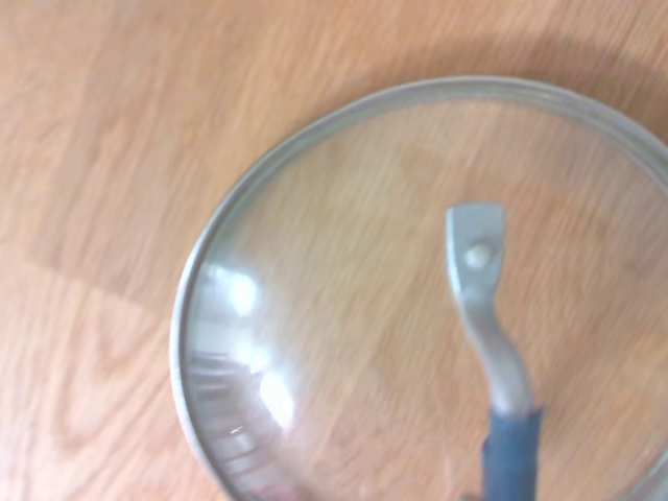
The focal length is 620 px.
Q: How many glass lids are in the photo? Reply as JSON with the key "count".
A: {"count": 1}
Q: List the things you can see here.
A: I can see a clear lid with a metal rim and a metal and blue handle, on a wood-grain surface.
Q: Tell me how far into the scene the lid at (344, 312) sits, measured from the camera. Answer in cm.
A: 18.6
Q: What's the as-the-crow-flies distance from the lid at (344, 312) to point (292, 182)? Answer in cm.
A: 4.2
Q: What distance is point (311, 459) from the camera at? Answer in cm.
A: 20.0
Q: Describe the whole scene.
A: A round, clear lid with a metal rim rests on a wood-grain surface, partly cut off by the edge of the photo. A metal handle with a blue part is attached near its middle. Bright reflections show on the left side of the lid, and the picture is a little blurry.
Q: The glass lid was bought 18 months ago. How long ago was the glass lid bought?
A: The glass lid was bought 18 months ago.
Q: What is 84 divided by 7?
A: 84 divided by 7 is 12.
